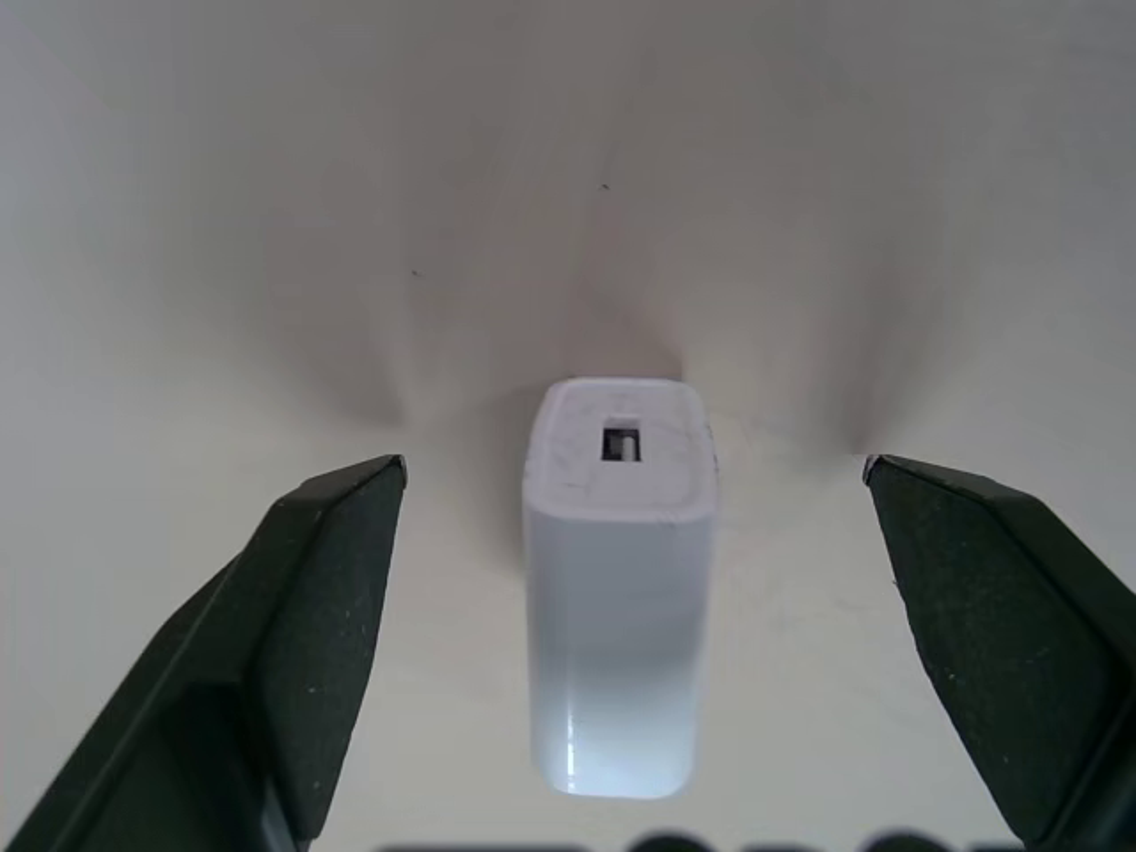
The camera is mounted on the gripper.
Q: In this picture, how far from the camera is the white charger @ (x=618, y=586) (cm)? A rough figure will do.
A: Somewhere near 8 centimetres.
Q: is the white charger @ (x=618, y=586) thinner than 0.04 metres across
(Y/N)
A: Y
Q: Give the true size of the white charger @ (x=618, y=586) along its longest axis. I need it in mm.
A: It's 58 millimetres long.
